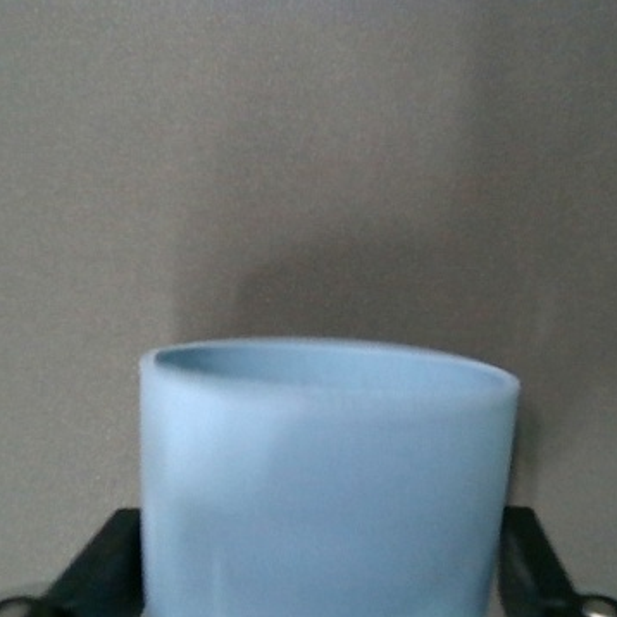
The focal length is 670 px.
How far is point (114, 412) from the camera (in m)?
0.184
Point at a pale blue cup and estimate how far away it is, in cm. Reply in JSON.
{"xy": [326, 476], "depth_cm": 11.2}
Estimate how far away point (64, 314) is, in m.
0.182
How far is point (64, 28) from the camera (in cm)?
17.5
